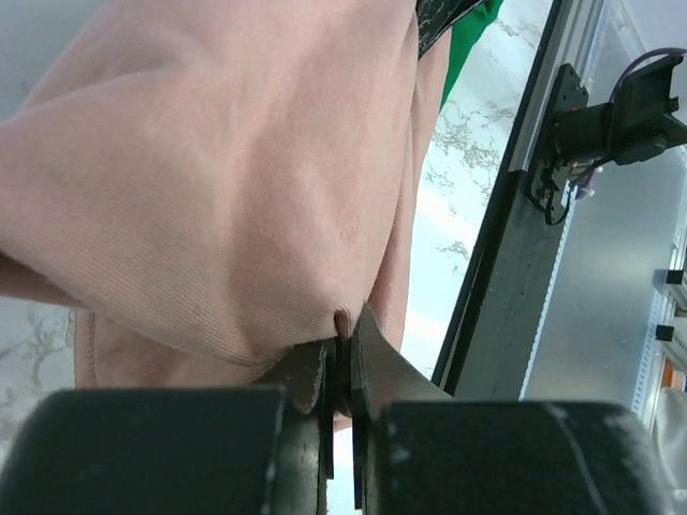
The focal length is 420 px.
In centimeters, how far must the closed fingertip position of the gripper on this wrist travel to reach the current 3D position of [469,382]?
33.8

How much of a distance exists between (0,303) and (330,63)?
0.208 m

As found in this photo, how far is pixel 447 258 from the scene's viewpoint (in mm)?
421

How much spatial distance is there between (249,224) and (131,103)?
0.124ft

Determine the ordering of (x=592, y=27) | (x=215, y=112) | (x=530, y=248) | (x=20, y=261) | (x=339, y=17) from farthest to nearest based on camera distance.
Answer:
(x=592, y=27) > (x=530, y=248) > (x=339, y=17) > (x=215, y=112) > (x=20, y=261)

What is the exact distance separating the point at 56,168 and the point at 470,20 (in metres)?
0.358

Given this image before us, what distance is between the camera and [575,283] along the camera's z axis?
576mm

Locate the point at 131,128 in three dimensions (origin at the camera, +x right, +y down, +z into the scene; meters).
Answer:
(-0.047, -0.029, 0.091)

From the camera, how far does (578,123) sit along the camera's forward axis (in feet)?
1.608

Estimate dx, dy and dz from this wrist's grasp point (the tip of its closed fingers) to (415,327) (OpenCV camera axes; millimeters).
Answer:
(64, 46, 246)

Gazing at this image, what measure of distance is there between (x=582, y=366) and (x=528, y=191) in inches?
11.08

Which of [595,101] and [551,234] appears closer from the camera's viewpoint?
[551,234]

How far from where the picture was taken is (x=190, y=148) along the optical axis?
0.098m

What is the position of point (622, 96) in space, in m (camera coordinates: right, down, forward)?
(0.290, -0.174, 0.444)

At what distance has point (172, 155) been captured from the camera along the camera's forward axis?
0.094 meters

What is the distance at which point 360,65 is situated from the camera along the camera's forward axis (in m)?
0.141

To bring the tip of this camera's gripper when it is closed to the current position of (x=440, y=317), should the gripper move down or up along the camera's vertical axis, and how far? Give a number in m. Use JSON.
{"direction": "down", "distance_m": 0.039}

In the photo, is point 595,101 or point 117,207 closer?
point 117,207

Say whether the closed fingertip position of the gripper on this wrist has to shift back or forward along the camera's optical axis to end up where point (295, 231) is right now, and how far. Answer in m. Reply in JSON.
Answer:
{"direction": "back", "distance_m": 0.039}

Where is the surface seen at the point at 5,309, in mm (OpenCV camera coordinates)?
(-177, 26, 215)

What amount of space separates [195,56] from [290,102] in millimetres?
28

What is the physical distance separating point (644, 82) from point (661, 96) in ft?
0.090

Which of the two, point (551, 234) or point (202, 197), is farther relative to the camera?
point (551, 234)

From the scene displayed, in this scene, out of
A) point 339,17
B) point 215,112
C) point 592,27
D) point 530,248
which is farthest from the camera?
point 592,27

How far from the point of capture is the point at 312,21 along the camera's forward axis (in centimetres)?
13.2

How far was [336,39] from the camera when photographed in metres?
0.138

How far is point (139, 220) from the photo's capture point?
9.0 cm
